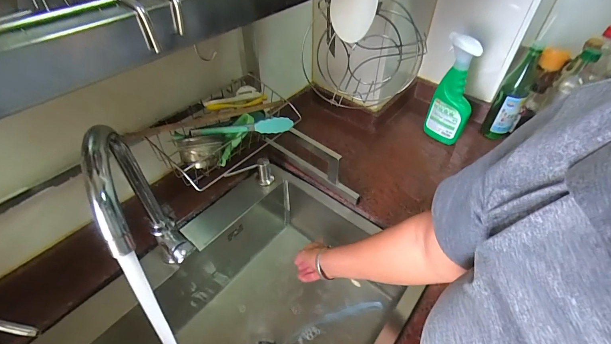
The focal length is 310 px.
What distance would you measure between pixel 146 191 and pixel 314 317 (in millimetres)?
409

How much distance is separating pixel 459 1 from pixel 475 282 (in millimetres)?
851

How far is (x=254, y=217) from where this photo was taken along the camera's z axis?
2.656ft

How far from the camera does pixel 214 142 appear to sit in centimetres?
54.7

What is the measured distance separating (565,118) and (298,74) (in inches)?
26.03

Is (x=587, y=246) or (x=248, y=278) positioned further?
(x=248, y=278)

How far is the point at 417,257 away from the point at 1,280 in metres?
0.63

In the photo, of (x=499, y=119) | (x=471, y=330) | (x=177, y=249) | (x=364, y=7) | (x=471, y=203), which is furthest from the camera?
(x=499, y=119)

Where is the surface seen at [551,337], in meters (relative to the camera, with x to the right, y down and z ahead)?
(0.134, 0.090, 0.170)

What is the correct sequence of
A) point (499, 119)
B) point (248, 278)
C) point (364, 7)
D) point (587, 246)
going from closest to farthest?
1. point (587, 246)
2. point (364, 7)
3. point (248, 278)
4. point (499, 119)

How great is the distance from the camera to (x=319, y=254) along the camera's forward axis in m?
0.60

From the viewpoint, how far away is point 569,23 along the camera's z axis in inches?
38.07

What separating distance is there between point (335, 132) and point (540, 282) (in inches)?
31.66

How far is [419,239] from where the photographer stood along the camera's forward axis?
16.53 inches

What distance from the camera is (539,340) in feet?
0.57

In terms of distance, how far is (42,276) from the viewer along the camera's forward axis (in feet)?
1.75

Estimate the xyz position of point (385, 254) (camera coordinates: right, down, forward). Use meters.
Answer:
(0.120, 0.122, 0.468)

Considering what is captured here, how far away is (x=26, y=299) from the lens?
519 mm

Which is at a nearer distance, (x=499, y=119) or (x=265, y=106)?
(x=265, y=106)

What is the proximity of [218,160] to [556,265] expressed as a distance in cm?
50.9

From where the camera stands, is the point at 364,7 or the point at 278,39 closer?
the point at 364,7

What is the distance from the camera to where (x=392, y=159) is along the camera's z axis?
84.3cm

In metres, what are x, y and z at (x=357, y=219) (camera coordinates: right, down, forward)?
(0.113, 0.102, 0.681)
